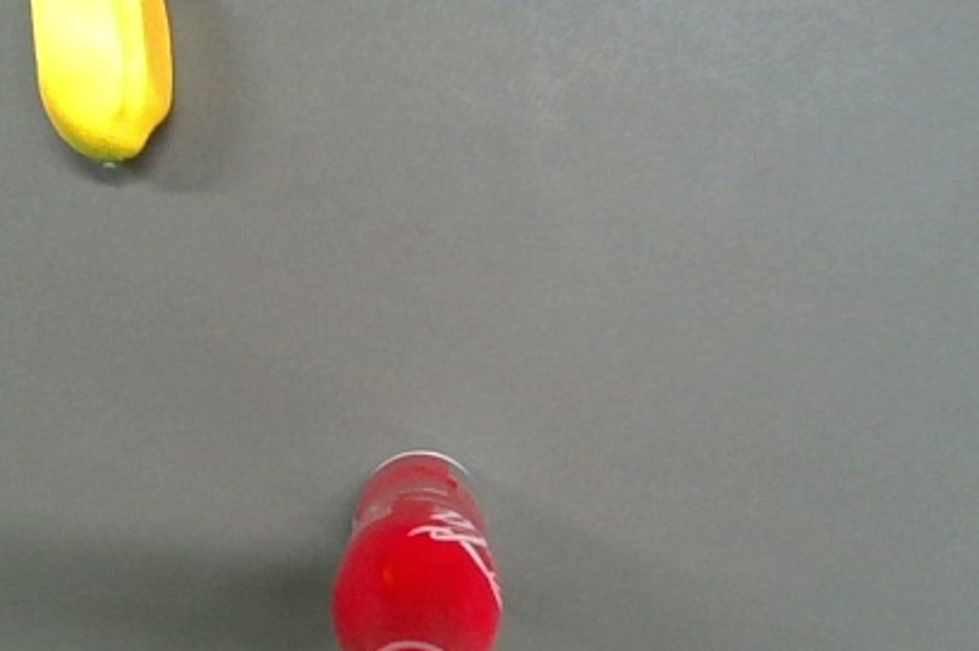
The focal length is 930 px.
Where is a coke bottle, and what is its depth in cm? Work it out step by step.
Pixel: (415, 594)
Edge pixels: (333, 618), (499, 618)
Apparent span = 499 - 333 = 166 px
Physical span ~ 4.8 cm
Distance from the camera = focal length * physical span / apparent span = 930 * 4.8 / 166 = 26.9 cm
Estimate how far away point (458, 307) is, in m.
0.372
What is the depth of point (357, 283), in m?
0.371
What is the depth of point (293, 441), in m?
0.382
